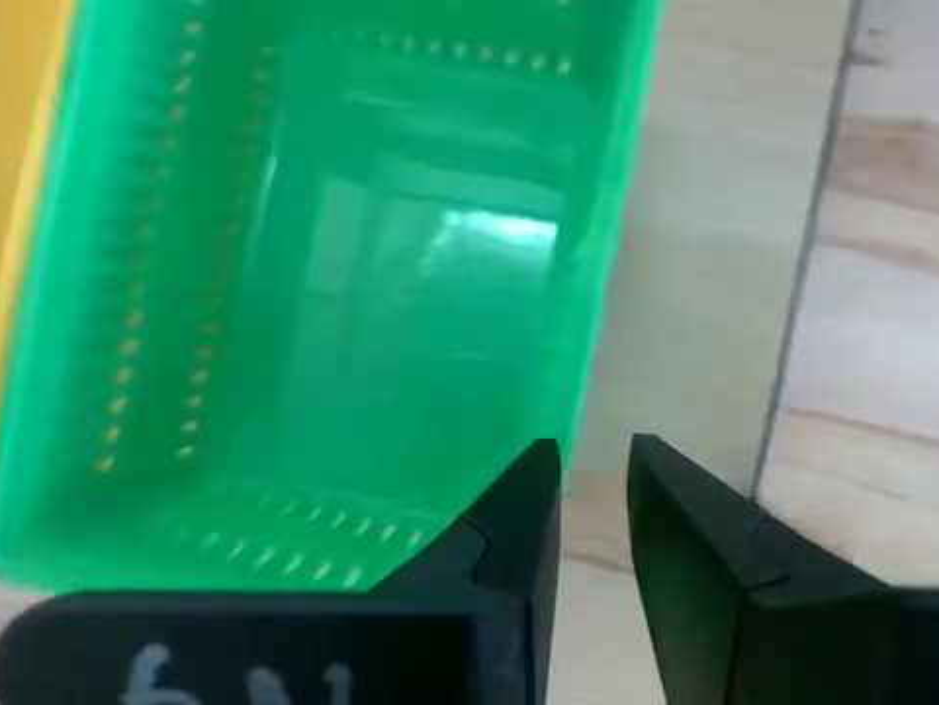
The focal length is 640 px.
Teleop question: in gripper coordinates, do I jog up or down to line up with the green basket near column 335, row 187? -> up
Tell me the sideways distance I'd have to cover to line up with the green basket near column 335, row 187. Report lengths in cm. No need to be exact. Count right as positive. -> -8
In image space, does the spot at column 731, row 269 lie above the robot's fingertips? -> yes
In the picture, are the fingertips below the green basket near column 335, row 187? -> yes
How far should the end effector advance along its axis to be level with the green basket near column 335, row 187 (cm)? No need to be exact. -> 13
